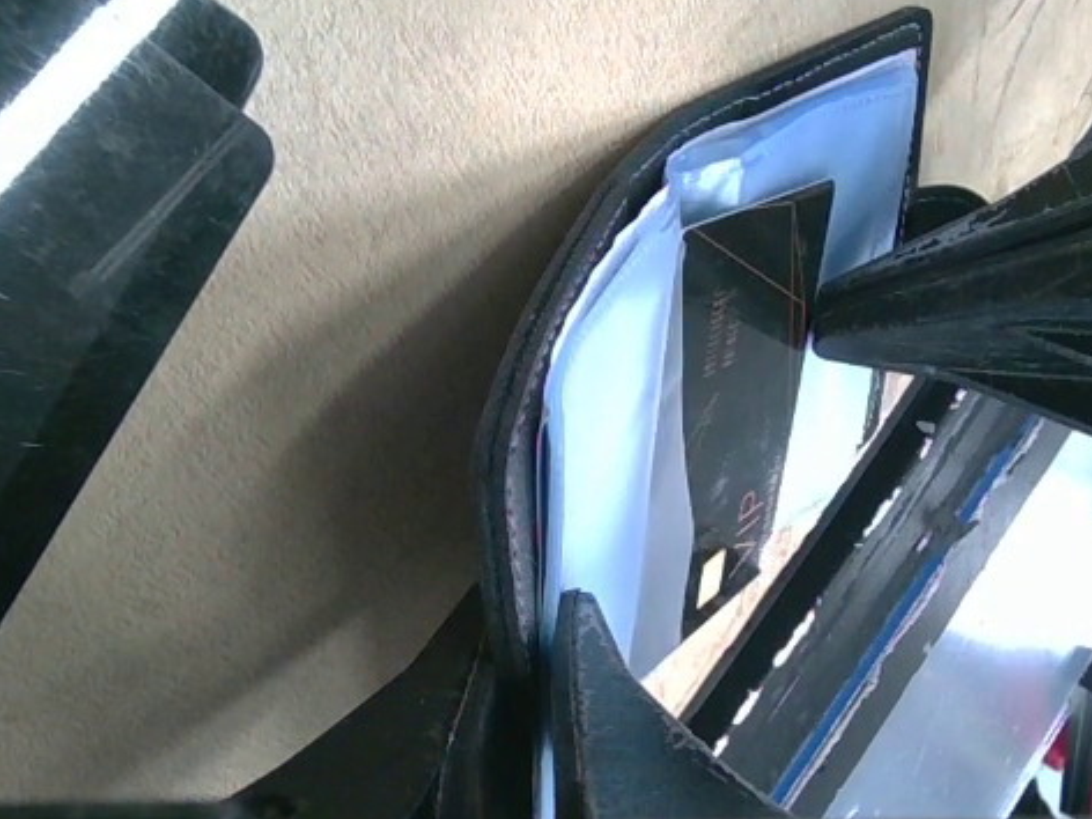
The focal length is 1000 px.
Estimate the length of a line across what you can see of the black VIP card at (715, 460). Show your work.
Physical span ≈ 8.0 cm
Endpoints: (685, 633), (761, 204)
Span in pixels = sqrt((761 - 685)^2 + (633 - 204)^2) = 436 px
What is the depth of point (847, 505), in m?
0.282
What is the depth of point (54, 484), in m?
0.077
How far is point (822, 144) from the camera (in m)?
0.172
